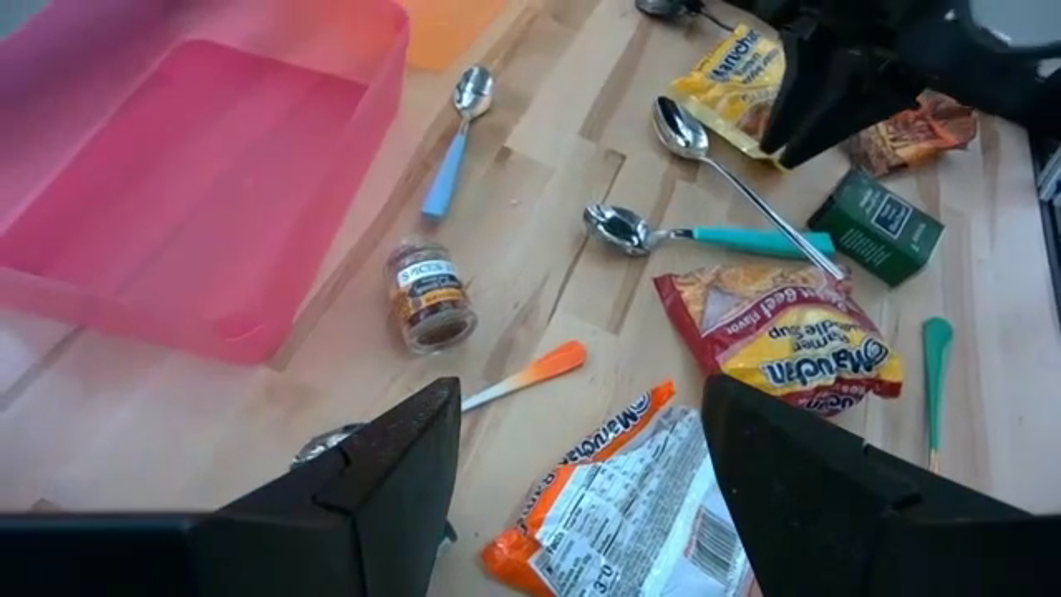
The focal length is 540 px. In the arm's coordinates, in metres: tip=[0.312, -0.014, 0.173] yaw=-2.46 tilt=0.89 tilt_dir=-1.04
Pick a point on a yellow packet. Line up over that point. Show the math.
Yellow packet: at (728, 83)
Going straight down, the gripper lands at: (486, 528)
Error right in the image ≈ 0.178 m
Error up in the image ≈ 0.337 m
Image right, in the arm's axes = (cos(yaw), sin(yaw)) = (cos(-2.46), sin(-2.46)) = (-0.777, -0.630)
Image up, in the arm's axes = (-sin(yaw), cos(yaw)) = (0.630, -0.777)
Move = error right × image right + error up × image up = 0.178 × (-0.777, -0.630) + 0.337 × (0.630, -0.777) = (0.074, -0.374) m
New position = tip + move = (0.312, -0.014) + (0.074, -0.374) = (0.386, -0.388) m
Distance to move = √(0.074² + (-0.374)²) = 0.381 m
Lined up before moving (within 0.02 m)? 0.381 ≥ 0.02, so no
